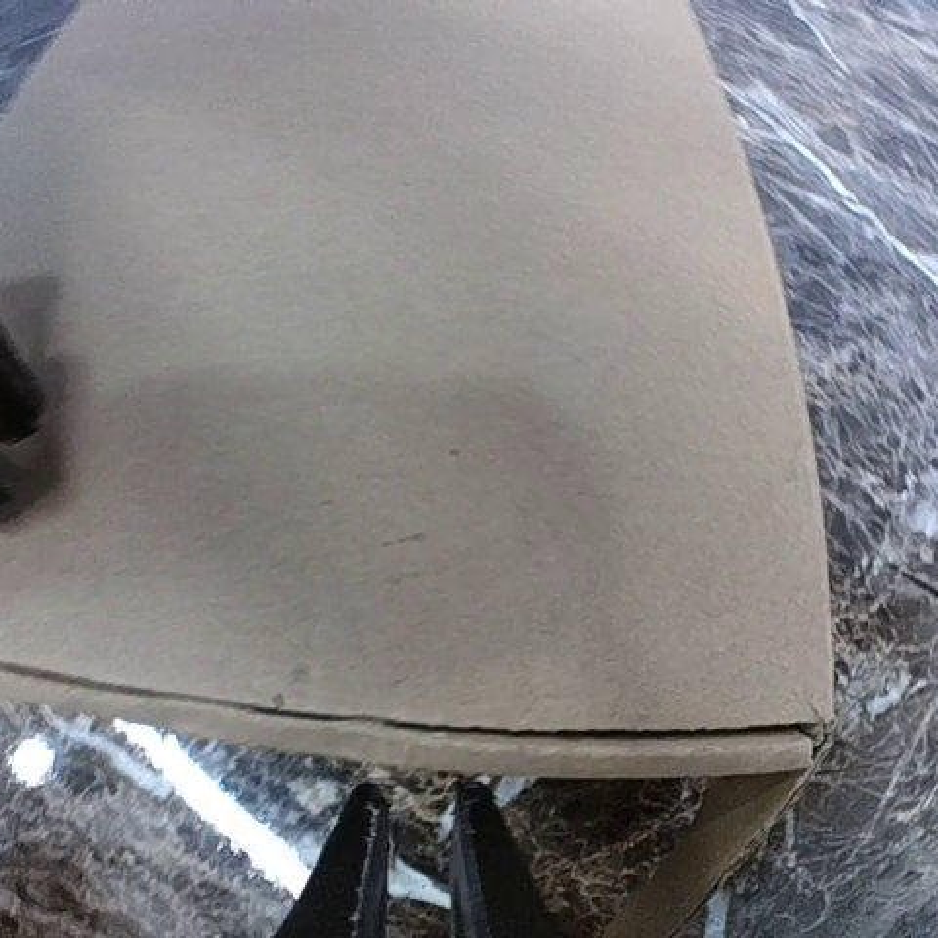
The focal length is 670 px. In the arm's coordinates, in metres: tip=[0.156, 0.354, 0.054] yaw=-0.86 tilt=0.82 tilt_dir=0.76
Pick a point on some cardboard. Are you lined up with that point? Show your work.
Cardboard: at (423, 464)
Spot straight below the gripper: (434, 785)
Offset right in the image ≈ 0.002 m
Offset up in the image ≈ 0.048 m
Image right, in the arm's axes = (cos(yaw), sin(yaw)) = (cos(-0.86), sin(-0.86)) = (0.652, -0.758)
Image up, in the arm's axes = (-sin(yaw), cos(yaw)) = (0.758, 0.652)
Move = offset right * image right + offset up * image up = 0.002 * (0.652, -0.758) + 0.048 * (0.758, 0.652) = (0.038, 0.030) m
Goal = tip + move = (0.156, 0.354) + (0.038, 0.030) = (0.194, 0.384) m
Length of the move = sqrt(0.038^2 + 0.030^2) = 0.048 m
Lined up (within 0.02 m)? 0.048 >= 0.02, so no
